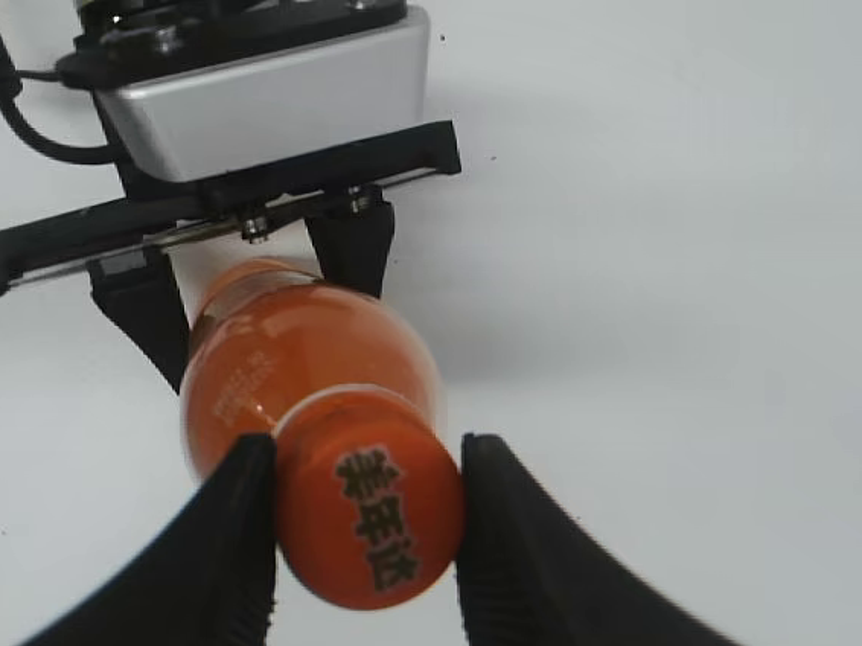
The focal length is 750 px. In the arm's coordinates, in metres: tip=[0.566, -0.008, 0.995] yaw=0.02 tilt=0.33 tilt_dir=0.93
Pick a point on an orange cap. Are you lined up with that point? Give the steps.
Orange cap: at (372, 520)
Spot straight below the gripper: (371, 494)
Error right in the picture: about -0.002 m
Error up in the picture: about 0.001 m
Picture right, in the arm's axes = (cos(yaw), sin(yaw)) = (cos(0.02), sin(0.02)) = (1.000, 0.020)
Picture up, in the arm's axes = (-sin(yaw), cos(yaw)) = (-0.020, 1.000)
Move = error right * picture right + error up * picture up = -0.002 * (1.000, 0.020) + 0.001 * (-0.020, 1.000) = (-0.002, 0.001) m
Target = tip + move = (0.566, -0.008) + (-0.002, 0.001) = (0.564, -0.007) m
Distance to move = sqrt((-0.002)^2 + 0.001^2) = 0.002 m
Lined up (within 0.02 m)? 0.002 < 0.02, so yes
